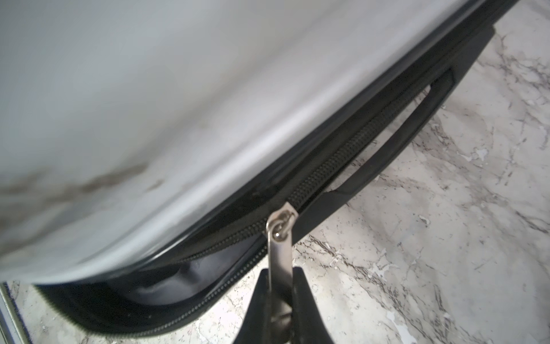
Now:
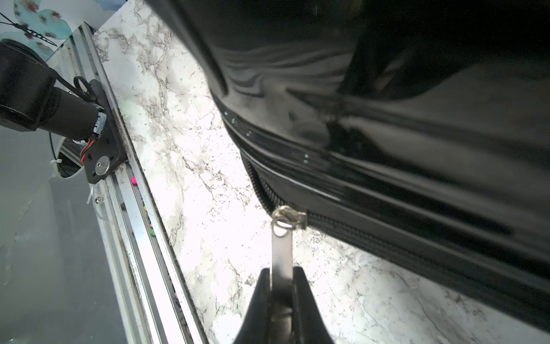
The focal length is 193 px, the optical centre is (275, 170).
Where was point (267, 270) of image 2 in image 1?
moved
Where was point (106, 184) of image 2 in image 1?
out of view
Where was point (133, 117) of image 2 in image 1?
out of view
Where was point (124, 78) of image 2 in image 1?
out of view
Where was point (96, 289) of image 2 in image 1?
out of view
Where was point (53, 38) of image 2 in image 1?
out of view
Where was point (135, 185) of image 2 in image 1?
out of view
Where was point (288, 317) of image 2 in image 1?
moved
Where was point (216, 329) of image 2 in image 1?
out of view
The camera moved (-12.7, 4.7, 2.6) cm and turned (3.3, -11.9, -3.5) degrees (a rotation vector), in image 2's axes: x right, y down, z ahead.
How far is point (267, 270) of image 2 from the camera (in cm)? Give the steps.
Match in image 1: it moved, so can't triangulate
Depth by eye ≈ 9.1 cm
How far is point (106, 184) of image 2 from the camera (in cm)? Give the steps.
Match in image 1: out of view, so can't triangulate
Depth by eye ≈ 30.1 cm
